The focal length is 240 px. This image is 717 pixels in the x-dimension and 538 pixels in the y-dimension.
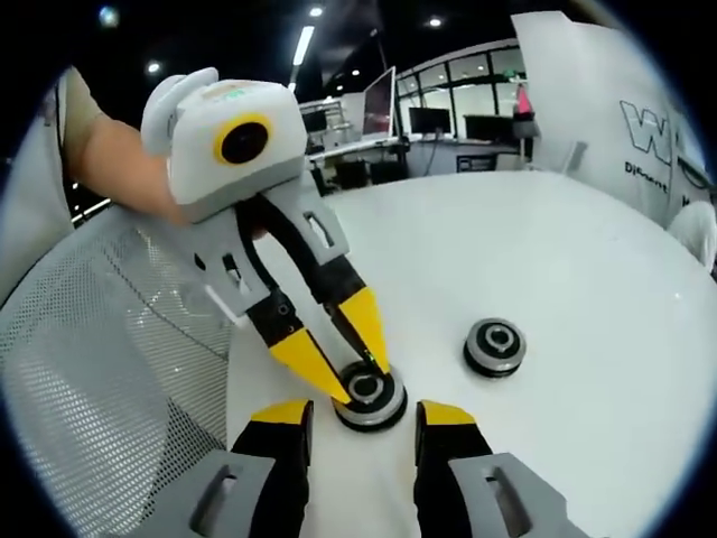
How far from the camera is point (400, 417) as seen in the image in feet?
0.39

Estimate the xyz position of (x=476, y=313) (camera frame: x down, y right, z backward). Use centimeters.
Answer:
(2.4, 9.5, -17.9)

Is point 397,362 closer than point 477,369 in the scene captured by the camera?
No

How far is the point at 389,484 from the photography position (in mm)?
90

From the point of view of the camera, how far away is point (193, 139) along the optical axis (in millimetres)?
69

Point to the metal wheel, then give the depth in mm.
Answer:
(370, 396), 116 mm

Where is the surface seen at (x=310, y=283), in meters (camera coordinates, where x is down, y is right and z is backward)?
(-0.001, -0.028, -0.129)

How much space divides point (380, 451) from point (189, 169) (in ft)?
0.56

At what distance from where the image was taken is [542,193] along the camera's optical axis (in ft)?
1.44

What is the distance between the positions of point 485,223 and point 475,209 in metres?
0.07

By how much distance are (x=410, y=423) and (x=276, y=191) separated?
0.520ft

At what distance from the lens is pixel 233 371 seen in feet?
0.54

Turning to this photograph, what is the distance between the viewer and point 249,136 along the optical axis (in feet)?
0.28

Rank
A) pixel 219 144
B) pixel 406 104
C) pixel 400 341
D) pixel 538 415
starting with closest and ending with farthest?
pixel 219 144
pixel 538 415
pixel 400 341
pixel 406 104

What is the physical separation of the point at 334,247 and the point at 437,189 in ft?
1.43

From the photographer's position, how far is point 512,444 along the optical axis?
91mm

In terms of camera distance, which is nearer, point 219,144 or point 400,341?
point 219,144

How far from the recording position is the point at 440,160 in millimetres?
1827
